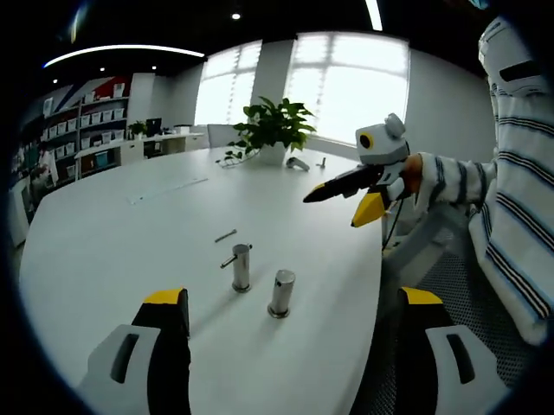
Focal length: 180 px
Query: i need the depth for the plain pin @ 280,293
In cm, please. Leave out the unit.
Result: 17.3
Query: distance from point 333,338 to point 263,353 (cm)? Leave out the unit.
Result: 8.1
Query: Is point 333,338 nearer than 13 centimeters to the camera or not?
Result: no
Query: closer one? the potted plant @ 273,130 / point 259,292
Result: point 259,292
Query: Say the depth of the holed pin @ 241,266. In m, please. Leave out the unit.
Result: 0.197
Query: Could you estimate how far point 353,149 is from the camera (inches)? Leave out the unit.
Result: 87.2
